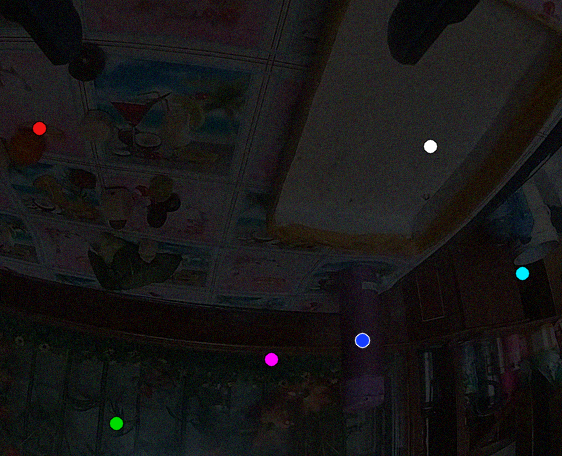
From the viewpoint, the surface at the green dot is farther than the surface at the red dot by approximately 85.8 cm.
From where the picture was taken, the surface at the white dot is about 31.7 cm away.
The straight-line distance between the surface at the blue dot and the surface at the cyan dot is 186.8 cm.
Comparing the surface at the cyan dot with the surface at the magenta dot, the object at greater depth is the surface at the cyan dot.
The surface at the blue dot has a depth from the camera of 51.3 cm.
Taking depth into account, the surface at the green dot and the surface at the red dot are 125.5 cm apart.
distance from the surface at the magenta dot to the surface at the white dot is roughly 120.0 cm
